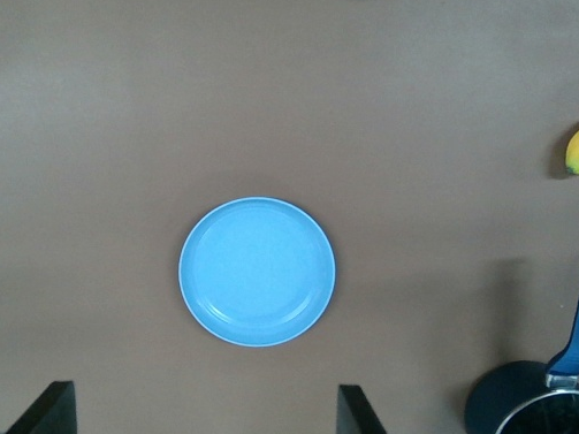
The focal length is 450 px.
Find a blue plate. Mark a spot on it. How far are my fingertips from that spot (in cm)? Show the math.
Where the fingertips would meet: at (210, 395), depth: about 16.4 cm
Blue plate: at (256, 268), depth: about 57.7 cm
Forward = object depth - fingertip depth = 57.7 - 16.4 = 41.3 cm
Right of the fingertips: about 3.2 cm
Down from the fingertips: about -1.4 cm
Distance = sqrt(forward^2 + right^2 + down^2) = sqrt(41.3^2 + 3.2^2 + (-1.4)^2) = 41.4 cm
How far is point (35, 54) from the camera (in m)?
0.54
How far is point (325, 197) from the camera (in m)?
0.56
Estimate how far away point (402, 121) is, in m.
0.54
